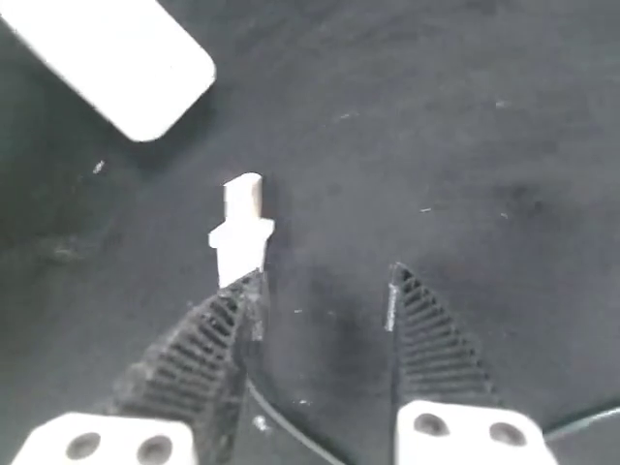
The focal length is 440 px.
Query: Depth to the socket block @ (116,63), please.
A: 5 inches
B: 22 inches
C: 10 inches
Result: A
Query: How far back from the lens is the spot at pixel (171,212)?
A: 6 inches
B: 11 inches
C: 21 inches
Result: A
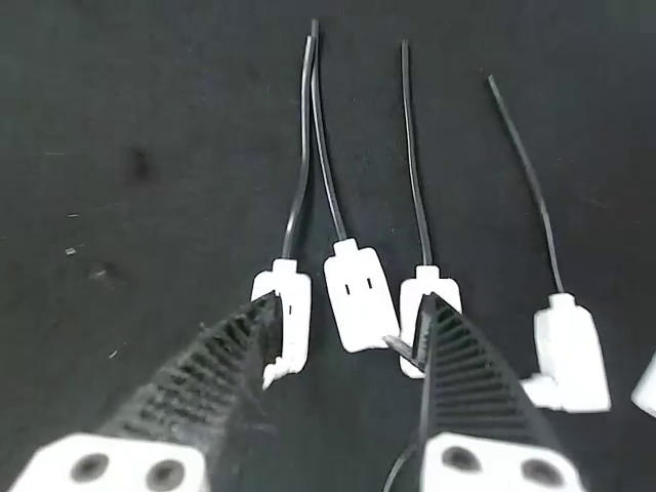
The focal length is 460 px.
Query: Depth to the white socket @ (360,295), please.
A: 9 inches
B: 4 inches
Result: A
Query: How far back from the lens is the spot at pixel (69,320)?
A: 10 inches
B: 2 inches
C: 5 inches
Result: A
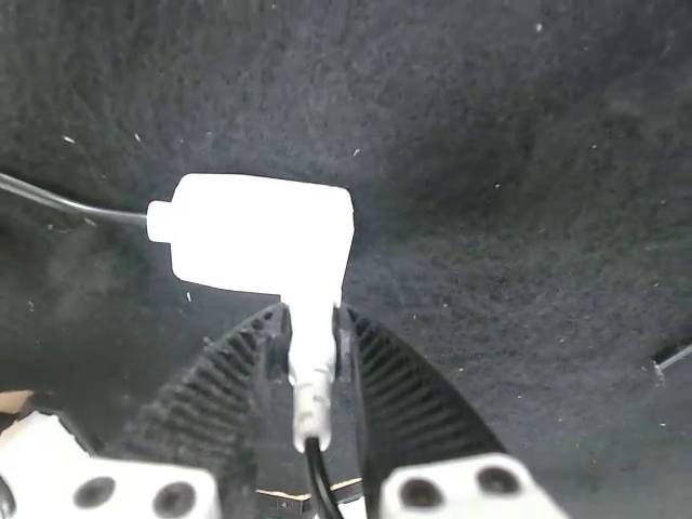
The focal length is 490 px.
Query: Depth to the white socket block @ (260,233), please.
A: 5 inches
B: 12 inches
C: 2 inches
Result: A
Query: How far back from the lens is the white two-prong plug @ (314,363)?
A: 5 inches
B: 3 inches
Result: A
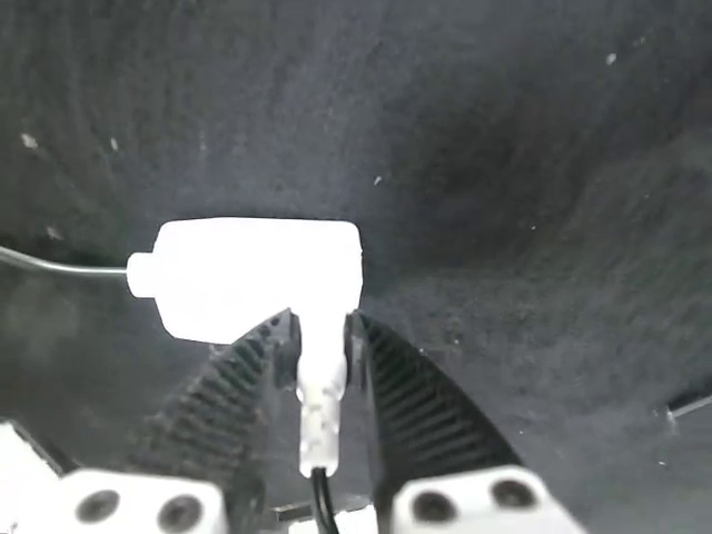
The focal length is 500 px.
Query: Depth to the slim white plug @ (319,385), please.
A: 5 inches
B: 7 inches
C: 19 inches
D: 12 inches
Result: A
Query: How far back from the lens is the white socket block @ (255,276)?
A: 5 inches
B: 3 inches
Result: A
